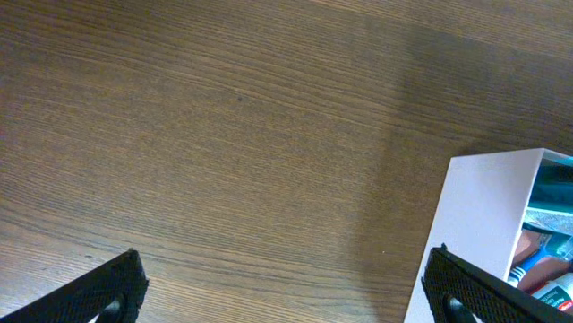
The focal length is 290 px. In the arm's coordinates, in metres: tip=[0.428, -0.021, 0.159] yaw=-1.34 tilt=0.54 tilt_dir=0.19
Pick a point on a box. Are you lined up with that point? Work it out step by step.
Box: at (490, 178)
Going straight down, the gripper lands at: (282, 214)
Offset right in the picture: about 0.150 m
Offset up in the picture: about 0.031 m
Picture right, in the arm's axes = (cos(yaw), sin(yaw)) = (cos(-1.34), sin(-1.34)) = (0.229, -0.973)
Picture up, in the arm's axes = (-sin(yaw), cos(yaw)) = (0.973, 0.229)
Move = offset right * picture right + offset up * picture up = 0.150 * (0.229, -0.973) + 0.031 * (0.973, 0.229) = (0.065, -0.139) m
Target = tip + move = (0.428, -0.021) + (0.065, -0.139) = (0.493, -0.160) m
Distance to move = sqrt(0.065^2 + (-0.139)^2) = 0.153 m
Lined up (within 0.02 m)? 0.153 >= 0.02, so no
